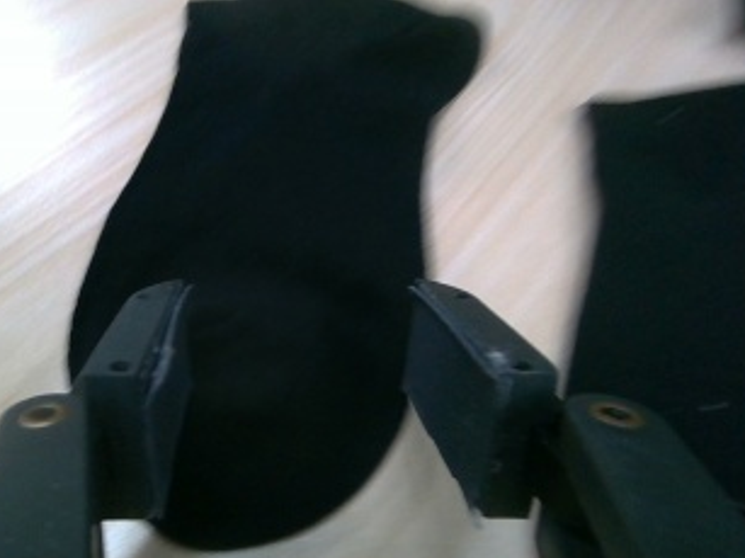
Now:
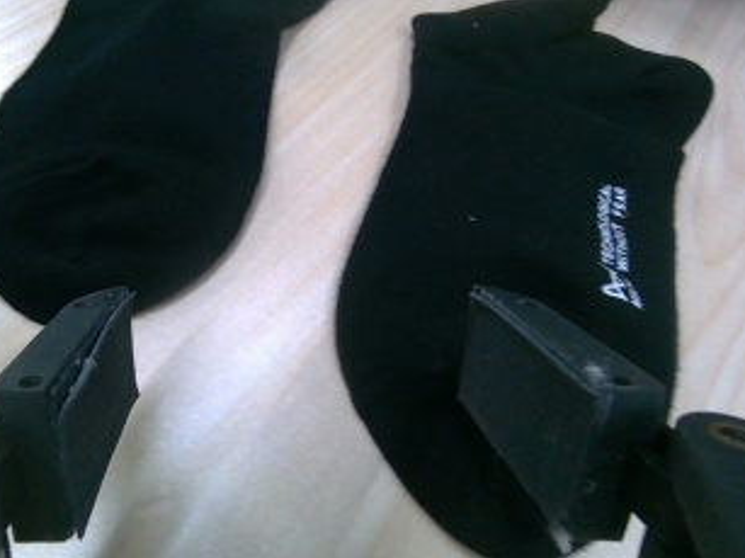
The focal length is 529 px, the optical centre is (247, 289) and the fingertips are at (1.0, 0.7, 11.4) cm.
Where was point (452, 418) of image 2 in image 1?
out of view
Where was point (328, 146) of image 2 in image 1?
[499, 282]
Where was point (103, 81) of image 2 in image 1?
[223, 195]
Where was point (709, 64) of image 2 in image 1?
out of view
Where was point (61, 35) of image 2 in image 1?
[167, 129]
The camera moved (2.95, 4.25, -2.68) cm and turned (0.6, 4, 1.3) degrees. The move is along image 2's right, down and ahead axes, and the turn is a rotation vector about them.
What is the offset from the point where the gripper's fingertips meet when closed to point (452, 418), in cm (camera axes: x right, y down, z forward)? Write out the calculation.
In image 1: out of view, so can't triangulate
Depth by eye ≈ 12.1 cm
Right of the camera = (x − centre x) × depth ÷ focal length = (452 − 247) × 12.1 ÷ 529 = 4.7 cm
Down from the camera = (y − centre y) × depth ÷ focal length = (418 − 289) × 12.1 ÷ 529 = 3.0 cm
Offset = (right, down, depth) − fingertips = (4.7, 3.0, 12.1) − (1.0, 0.7, 11.4) = (3.7, 2.3, 0.7) cm
Would closing now pinch that exact spot? no
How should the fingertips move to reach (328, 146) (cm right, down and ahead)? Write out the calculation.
In image 1: (499, 282)
Lens distortion: small
Corrected for the turn = (499, 282) rotated by (-0.6, -4, -1.3) degrees = (455, 283)
Disparity in y = 283 − 146 = 137 px
Pixels from centre = 283 − 289 = -6 px
Depth = (focal length × move down − pixels from centre × move ahead) ÷ disparity = (529 × 4.25 − (-6) × (-2.68)) ÷ 137 = (2248.25 − 16.08) ÷ 137 = 2232.17 ÷ 137 = 16.3 cm
Right of the camera = (x − centre x) × depth ÷ focal length = (328 − 247) × 16.3 ÷ 529 = 2.5 cm
Down from the camera = (y − centre y) × depth ÷ focal length = (146 − 289) × 16.3 ÷ 529 = -4.4 cm
Offset = (right, down, depth) − fingertips = (2.5, -4.4, 16.3) − (1.0, 0.7, 11.4) = (1.5, -5.1, 4.9) cm
Would closing now pinch that exact spot? no
